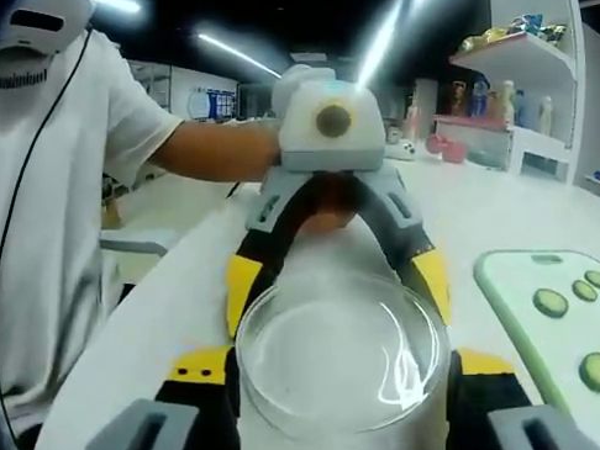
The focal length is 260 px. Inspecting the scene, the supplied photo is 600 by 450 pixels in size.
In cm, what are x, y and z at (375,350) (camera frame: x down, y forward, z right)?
(6.6, 12.1, 3.8)

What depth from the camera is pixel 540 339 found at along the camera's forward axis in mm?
95

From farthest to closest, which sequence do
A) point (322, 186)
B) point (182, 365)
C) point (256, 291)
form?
point (322, 186), point (256, 291), point (182, 365)

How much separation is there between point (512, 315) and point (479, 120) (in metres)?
0.95

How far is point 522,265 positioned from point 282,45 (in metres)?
6.14

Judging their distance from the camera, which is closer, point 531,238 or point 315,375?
point 315,375

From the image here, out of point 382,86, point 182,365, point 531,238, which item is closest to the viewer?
point 182,365

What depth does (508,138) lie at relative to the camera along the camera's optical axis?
0.61 meters

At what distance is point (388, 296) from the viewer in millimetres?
142

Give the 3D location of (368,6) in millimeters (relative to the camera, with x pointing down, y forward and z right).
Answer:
(-3404, 2875, 858)

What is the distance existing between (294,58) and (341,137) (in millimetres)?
6659

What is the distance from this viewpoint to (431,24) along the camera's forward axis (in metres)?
2.93

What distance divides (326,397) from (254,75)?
7179 millimetres

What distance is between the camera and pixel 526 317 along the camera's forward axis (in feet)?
0.38

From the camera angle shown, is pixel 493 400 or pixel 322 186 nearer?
pixel 493 400

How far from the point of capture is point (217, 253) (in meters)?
0.23

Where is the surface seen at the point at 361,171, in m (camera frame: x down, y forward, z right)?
(-0.038, 0.179, 0.043)

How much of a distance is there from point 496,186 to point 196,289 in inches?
23.06

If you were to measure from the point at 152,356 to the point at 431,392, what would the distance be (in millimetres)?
148

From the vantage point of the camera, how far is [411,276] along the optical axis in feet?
0.45

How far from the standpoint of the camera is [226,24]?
139.63 inches

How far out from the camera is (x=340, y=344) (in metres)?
0.13

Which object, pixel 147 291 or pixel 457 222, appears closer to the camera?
pixel 147 291
